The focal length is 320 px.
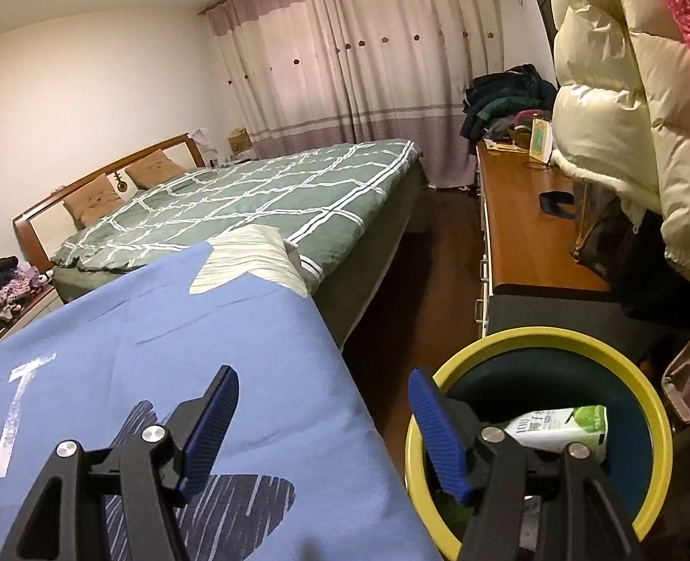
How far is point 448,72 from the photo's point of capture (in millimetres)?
2173

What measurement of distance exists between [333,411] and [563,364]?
0.231 meters

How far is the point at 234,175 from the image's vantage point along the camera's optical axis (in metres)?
2.132

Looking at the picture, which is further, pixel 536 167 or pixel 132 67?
pixel 132 67

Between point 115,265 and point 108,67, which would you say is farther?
point 108,67

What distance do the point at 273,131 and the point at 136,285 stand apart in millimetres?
3133

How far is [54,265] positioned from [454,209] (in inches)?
120.13

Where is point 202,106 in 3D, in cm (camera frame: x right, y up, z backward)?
(-147.2, 186.8, -275.6)

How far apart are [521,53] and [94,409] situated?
3.147m

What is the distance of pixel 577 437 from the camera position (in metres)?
0.197

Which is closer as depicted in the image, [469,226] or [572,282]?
[572,282]

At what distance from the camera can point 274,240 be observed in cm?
40.7

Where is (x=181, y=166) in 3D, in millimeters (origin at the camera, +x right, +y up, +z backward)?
(-1514, 1091, -2567)

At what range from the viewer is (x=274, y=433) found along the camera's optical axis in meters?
0.170

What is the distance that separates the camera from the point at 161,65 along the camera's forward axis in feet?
7.148

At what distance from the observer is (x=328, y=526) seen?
0.388 feet

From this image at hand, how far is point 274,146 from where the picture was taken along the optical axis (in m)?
3.098
